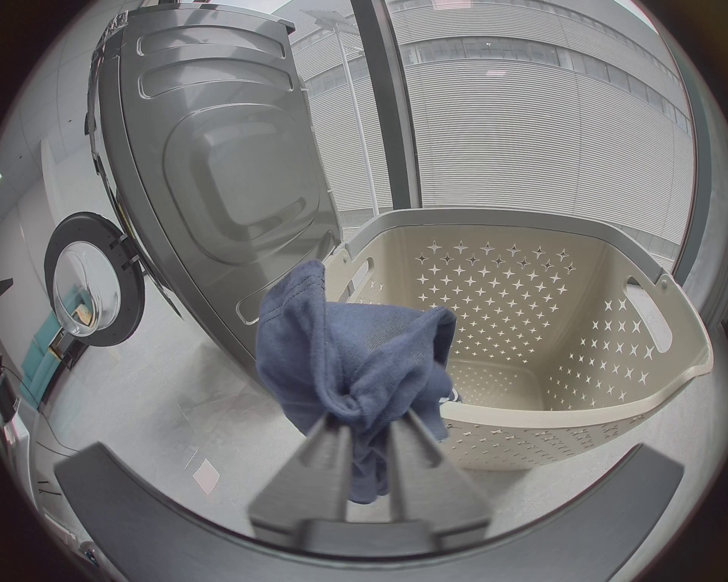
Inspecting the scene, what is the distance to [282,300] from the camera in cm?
9.5

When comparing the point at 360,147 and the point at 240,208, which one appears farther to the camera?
the point at 360,147

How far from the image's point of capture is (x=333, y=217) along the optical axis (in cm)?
47.1

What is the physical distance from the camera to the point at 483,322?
33.6 centimetres

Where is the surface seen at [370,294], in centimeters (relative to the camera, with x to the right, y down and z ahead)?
(0.7, 0.6, 26.8)

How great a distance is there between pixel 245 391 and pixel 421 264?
0.560 meters

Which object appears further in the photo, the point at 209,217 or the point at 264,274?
the point at 264,274

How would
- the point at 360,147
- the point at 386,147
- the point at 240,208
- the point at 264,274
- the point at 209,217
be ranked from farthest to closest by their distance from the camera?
the point at 360,147 > the point at 386,147 > the point at 264,274 > the point at 240,208 > the point at 209,217

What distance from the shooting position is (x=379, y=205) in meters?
0.783

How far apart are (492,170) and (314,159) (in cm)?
58.7

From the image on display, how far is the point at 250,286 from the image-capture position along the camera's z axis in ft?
0.972

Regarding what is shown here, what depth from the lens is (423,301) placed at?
34.8cm

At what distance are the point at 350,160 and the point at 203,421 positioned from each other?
1018 millimetres

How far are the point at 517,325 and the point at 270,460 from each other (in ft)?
1.883

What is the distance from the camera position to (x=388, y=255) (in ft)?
0.957

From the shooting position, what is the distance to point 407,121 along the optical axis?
1.681ft

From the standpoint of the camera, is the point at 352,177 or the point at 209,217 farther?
the point at 352,177

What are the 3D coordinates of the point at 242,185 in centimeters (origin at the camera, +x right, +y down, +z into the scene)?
(-18.9, -16.3, 25.2)

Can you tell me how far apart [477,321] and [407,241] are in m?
0.206

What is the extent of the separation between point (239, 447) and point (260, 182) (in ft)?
1.872

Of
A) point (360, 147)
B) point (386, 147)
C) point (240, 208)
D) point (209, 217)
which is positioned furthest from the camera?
point (360, 147)

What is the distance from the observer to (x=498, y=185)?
56.4 centimetres

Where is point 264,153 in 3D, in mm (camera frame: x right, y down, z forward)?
(-171, -233, 270)
